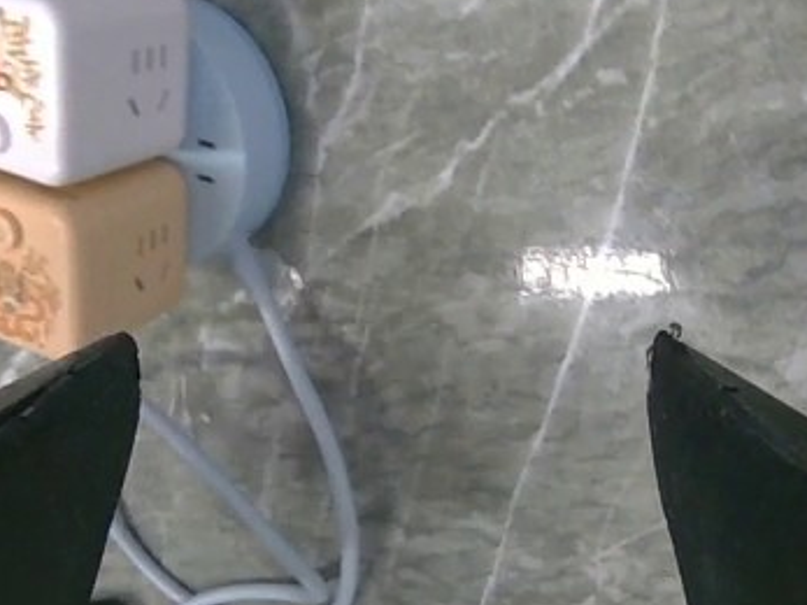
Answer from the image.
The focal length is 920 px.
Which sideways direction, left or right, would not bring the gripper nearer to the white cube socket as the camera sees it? Right
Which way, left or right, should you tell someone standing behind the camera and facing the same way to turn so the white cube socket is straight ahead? Left
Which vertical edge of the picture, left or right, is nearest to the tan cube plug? Left
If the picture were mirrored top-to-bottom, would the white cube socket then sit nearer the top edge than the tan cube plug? No
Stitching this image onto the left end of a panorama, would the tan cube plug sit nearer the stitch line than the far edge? No
